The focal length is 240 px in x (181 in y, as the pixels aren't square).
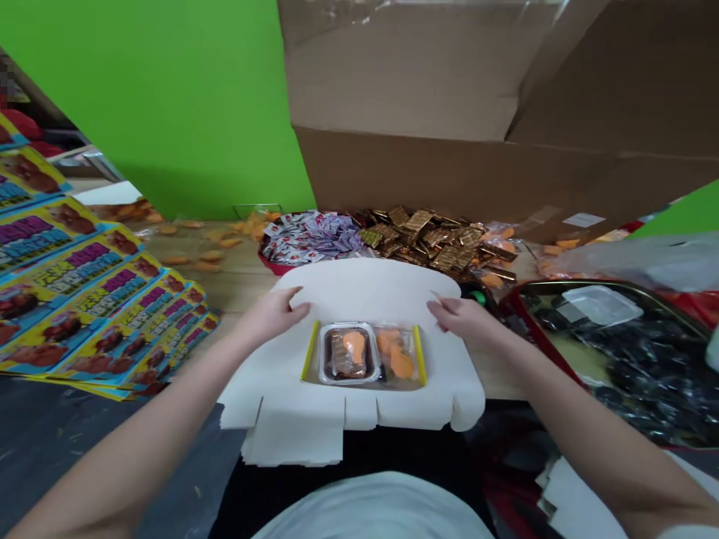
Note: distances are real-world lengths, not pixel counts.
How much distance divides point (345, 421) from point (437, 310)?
0.881ft

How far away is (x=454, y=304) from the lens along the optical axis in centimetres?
32.3

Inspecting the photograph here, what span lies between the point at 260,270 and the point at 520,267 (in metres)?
0.749

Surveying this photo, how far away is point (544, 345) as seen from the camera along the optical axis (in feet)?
1.360

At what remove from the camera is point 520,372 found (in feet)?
0.883

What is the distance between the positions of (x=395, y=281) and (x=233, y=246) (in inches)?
20.76

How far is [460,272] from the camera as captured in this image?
0.627 meters

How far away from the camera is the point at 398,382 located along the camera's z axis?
38.7 centimetres

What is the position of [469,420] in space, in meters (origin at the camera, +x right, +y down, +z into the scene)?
(0.174, 0.316, 0.369)

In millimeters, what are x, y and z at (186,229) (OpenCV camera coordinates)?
(-547, -169, 749)

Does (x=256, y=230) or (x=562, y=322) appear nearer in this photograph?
(x=562, y=322)

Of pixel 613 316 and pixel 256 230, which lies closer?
pixel 613 316

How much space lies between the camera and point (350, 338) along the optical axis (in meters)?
0.422

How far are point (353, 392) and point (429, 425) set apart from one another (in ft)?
0.434

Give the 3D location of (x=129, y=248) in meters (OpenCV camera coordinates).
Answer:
(-0.296, -0.036, 0.305)

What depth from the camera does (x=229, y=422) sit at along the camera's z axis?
0.363 m

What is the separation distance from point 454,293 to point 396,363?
0.195m

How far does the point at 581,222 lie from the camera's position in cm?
63.0

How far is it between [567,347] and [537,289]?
0.762m

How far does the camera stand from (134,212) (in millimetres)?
765
